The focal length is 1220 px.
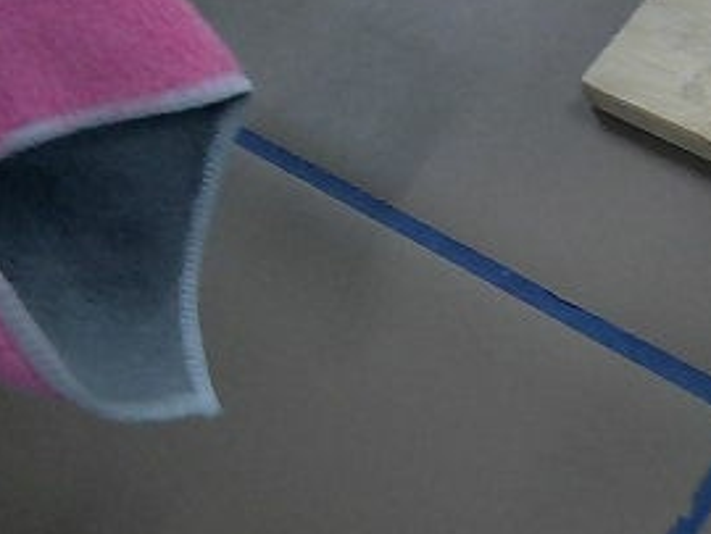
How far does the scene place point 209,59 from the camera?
0.329m

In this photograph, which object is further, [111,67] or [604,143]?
[604,143]

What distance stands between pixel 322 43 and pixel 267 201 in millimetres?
97

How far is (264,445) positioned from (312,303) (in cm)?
6.8

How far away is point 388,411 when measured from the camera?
509 millimetres

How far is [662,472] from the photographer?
0.446 m

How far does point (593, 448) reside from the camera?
1.517ft

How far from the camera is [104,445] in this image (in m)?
0.562

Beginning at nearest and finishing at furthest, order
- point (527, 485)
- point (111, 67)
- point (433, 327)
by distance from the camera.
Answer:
point (111, 67), point (527, 485), point (433, 327)

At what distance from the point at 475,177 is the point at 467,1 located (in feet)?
0.364

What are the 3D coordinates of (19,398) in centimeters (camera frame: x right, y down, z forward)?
(-15.7, 6.2, 59.8)

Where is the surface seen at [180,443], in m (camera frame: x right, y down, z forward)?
(-0.075, 0.077, 0.545)

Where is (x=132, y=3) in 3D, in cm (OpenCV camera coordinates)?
(-5.7, -6.8, 32.3)

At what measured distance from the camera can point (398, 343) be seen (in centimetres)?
52.4

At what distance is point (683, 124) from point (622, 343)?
3.87 inches

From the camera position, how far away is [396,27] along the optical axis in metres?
0.622

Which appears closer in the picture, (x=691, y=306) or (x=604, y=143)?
(x=691, y=306)

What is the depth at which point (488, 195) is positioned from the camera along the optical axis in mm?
544

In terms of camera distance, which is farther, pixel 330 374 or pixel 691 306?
pixel 330 374

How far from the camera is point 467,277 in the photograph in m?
0.527

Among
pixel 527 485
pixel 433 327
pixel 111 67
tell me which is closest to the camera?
pixel 111 67

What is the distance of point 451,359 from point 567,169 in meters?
0.101

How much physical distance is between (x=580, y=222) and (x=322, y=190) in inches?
5.23
